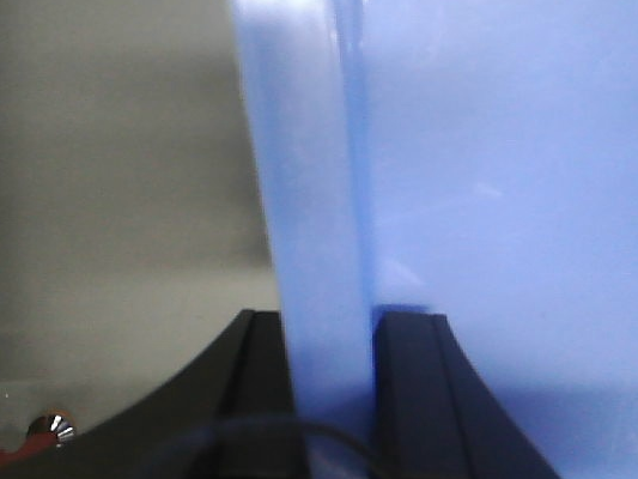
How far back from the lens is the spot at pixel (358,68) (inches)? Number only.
4.8
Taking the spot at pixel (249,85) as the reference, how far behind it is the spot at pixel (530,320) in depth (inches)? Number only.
2.5
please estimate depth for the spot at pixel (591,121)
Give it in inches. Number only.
4.9
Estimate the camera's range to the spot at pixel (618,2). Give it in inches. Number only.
4.7
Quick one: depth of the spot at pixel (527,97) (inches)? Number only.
4.9
